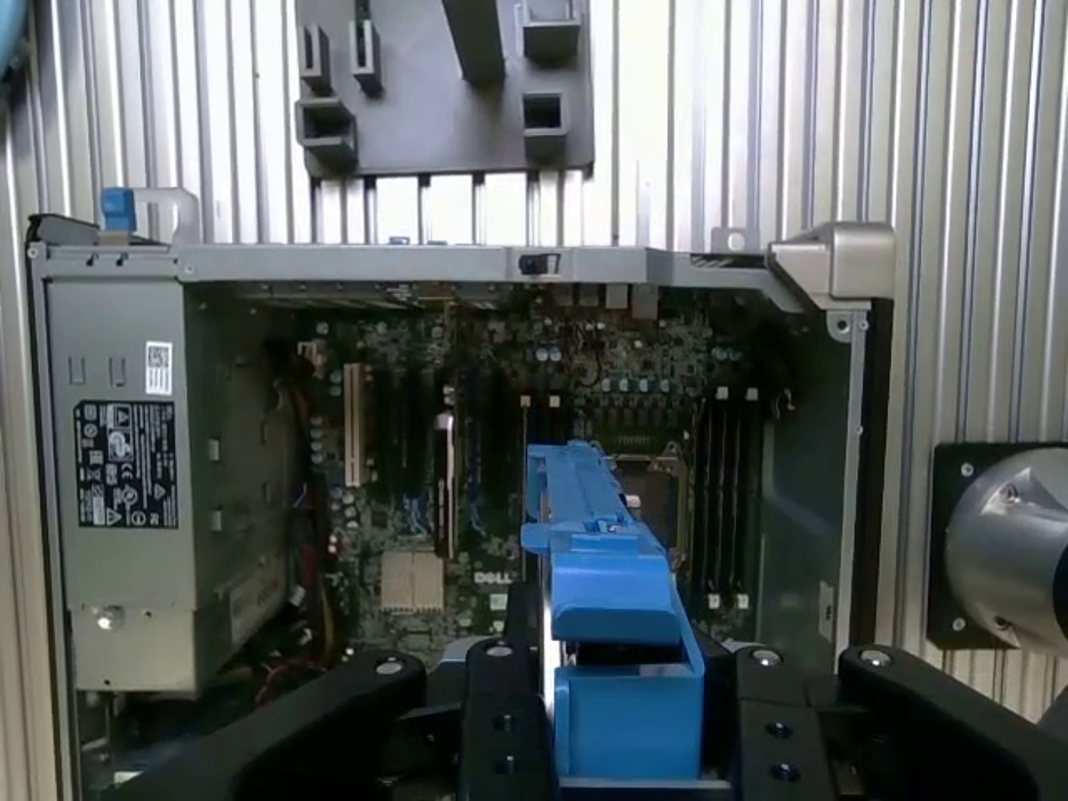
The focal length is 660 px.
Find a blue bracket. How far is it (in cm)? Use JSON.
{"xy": [628, 718], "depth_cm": 10.6}
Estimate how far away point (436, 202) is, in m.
0.47
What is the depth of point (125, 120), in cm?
46.8
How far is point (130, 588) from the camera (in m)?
0.33
